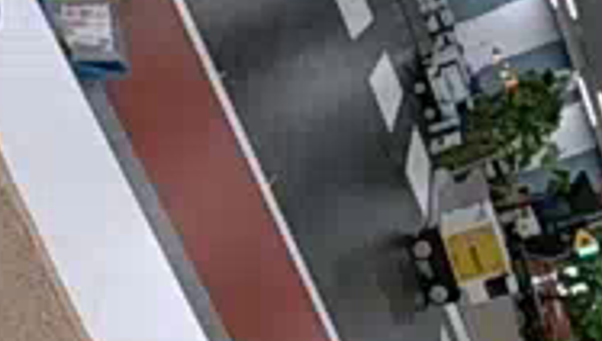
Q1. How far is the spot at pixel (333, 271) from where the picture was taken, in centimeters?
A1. ~358cm

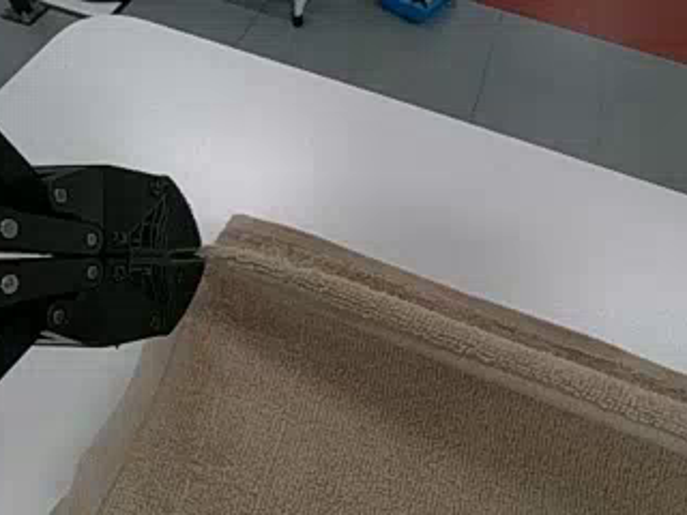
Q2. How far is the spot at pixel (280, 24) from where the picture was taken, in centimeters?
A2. ~158cm

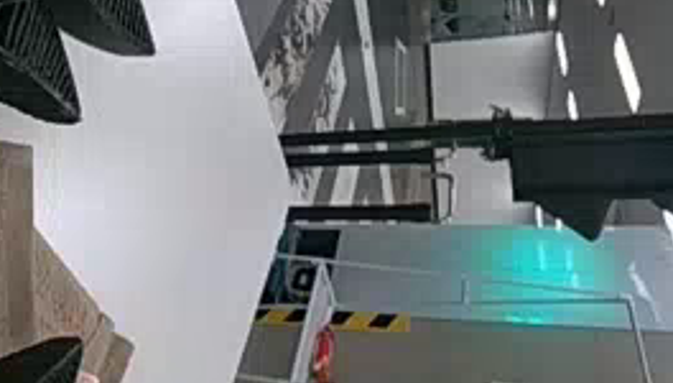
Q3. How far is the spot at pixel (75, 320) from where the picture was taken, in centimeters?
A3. ~31cm

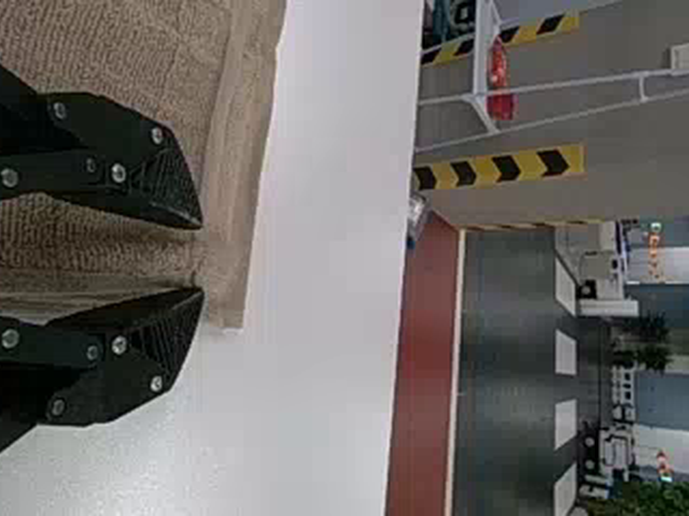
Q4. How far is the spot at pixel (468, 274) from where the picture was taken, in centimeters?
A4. ~305cm

